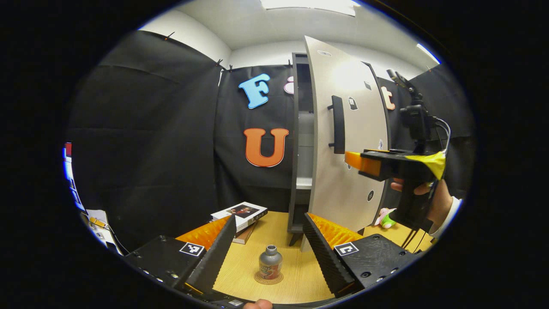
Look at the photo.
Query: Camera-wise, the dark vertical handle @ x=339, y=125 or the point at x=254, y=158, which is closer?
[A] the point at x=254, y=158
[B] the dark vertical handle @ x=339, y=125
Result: [B] the dark vertical handle @ x=339, y=125
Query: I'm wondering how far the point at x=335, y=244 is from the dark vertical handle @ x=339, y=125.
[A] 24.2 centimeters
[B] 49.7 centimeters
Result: [A] 24.2 centimeters
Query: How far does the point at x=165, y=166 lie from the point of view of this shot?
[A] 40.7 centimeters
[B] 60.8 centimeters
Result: [B] 60.8 centimeters
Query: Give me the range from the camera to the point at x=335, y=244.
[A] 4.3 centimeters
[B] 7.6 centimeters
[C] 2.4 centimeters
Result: [B] 7.6 centimeters
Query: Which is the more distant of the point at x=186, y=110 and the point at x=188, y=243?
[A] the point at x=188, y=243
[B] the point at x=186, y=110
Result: [B] the point at x=186, y=110
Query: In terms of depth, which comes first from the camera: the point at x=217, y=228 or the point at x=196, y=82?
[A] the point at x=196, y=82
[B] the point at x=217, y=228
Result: [B] the point at x=217, y=228
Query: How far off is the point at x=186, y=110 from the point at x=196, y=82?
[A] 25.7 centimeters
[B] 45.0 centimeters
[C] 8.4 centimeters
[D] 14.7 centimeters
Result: [A] 25.7 centimeters
